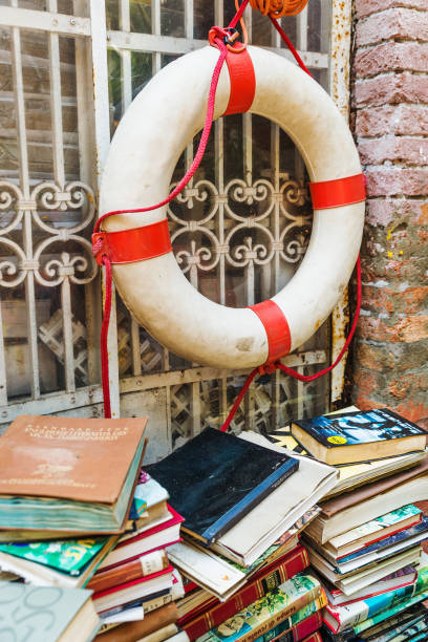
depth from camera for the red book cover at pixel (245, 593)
About 1.79 m from the camera.
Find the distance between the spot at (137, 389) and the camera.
Approximately 2.12 m.
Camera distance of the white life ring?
About 1.87 m from the camera.
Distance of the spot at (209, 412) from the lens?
About 2.25 m.
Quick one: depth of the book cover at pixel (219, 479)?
Roughly 1.84 m from the viewpoint.
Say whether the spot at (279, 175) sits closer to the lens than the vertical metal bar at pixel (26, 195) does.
no
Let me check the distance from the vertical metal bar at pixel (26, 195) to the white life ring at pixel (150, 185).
I get 0.28 m.
